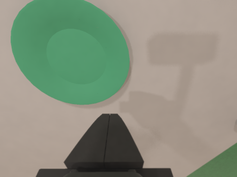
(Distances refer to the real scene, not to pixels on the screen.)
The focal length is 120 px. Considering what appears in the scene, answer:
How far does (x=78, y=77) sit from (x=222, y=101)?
1.048 feet

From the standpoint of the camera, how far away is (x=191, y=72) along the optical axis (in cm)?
21.7

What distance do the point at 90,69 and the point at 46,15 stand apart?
9.0 cm

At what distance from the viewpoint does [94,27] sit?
0.518 ft

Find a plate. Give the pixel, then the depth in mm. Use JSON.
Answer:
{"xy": [70, 50], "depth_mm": 180}

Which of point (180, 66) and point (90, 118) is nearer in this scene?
point (180, 66)

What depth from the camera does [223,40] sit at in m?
0.186

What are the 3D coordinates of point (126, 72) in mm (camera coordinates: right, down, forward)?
(13, -26, 188)

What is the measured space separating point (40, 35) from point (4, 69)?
10.1cm

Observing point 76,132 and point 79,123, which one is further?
point 76,132

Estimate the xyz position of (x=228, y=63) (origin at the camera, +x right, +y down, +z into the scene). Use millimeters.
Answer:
(198, -46, 209)

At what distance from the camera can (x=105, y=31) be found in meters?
0.158

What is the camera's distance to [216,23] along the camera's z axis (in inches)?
6.70

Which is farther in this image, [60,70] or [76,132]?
[76,132]

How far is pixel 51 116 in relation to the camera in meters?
0.271

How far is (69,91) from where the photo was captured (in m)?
0.217

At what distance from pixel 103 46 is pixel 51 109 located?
188 millimetres

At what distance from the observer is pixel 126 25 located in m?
0.167
